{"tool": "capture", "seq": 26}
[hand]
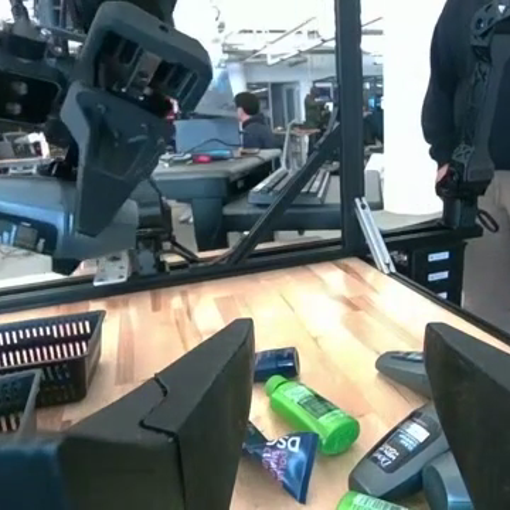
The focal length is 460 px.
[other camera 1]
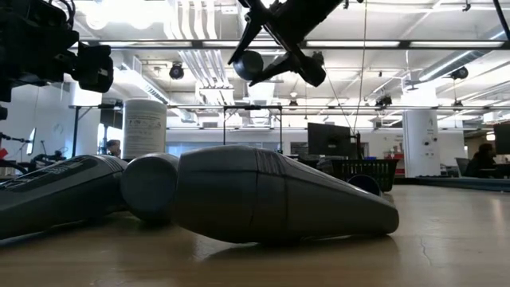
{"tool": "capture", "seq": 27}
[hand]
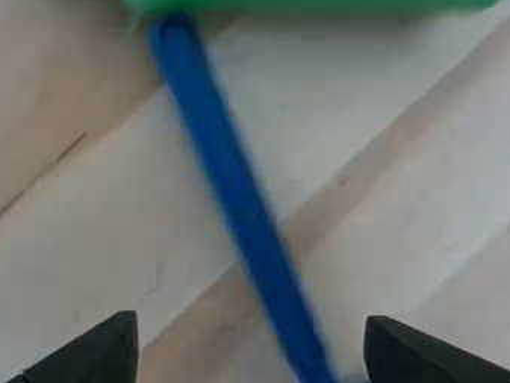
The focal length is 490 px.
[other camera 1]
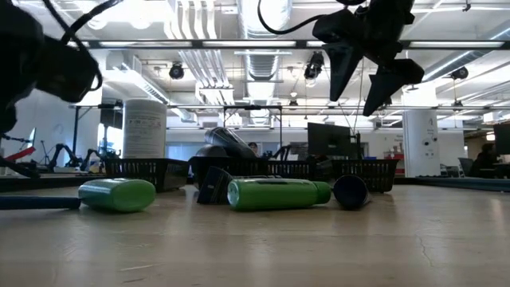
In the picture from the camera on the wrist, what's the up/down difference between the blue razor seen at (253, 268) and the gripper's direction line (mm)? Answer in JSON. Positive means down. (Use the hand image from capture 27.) {"down_mm": -9}
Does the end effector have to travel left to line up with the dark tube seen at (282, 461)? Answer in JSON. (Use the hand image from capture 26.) {"estimate": true}
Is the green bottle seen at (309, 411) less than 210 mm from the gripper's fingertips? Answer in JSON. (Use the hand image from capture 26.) {"estimate": false}
